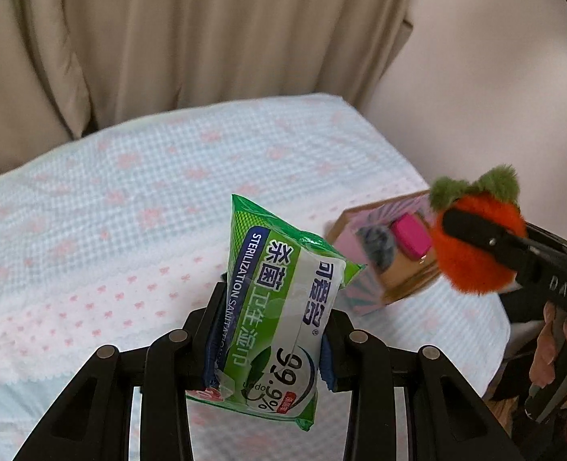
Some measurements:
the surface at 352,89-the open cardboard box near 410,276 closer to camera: The open cardboard box near 410,276
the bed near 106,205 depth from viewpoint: 17.3 inches
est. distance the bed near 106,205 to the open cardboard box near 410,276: 27.0 inches
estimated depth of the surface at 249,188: 21.5 inches
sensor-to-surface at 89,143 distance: 19.0 inches
